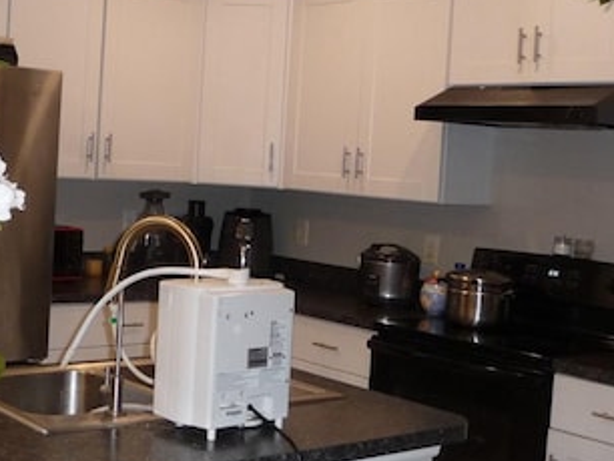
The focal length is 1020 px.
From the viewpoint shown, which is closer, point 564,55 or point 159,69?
point 564,55

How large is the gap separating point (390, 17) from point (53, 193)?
4.86 feet

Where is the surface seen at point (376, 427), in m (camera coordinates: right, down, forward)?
(0.13, 0.39, 2.05)

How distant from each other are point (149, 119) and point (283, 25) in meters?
0.71

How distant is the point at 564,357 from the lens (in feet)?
10.6

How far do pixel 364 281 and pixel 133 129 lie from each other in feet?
3.74

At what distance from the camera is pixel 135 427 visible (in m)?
1.89

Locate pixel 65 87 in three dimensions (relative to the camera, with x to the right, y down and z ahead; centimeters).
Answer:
(-94, -56, 392)

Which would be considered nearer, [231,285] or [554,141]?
[231,285]

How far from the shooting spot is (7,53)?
11.3 feet

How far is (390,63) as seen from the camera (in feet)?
13.2

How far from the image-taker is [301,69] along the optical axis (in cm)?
434

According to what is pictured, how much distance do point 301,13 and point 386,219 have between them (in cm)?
97

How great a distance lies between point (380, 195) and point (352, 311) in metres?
0.47

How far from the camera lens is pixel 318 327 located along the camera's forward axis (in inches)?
156

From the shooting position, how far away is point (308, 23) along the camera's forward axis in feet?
14.2

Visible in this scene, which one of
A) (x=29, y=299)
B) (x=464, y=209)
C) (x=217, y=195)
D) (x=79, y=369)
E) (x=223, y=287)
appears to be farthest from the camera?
(x=217, y=195)

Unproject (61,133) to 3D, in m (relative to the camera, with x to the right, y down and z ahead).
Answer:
(-0.96, -0.38, 3.93)

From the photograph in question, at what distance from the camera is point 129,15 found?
4.12 meters

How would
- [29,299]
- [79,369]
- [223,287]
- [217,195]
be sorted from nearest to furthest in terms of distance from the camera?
1. [223,287]
2. [79,369]
3. [29,299]
4. [217,195]

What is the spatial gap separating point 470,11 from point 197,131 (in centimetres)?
128

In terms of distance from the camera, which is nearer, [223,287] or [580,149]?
[223,287]

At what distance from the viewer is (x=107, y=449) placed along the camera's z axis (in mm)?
1734
